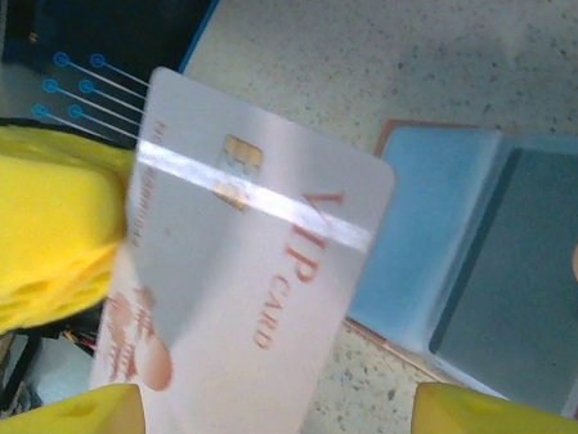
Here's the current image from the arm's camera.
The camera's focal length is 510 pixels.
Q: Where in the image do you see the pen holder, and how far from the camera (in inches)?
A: Not found
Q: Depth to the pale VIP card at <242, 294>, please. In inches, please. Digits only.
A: 3.6
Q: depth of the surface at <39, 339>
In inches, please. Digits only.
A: 29.0
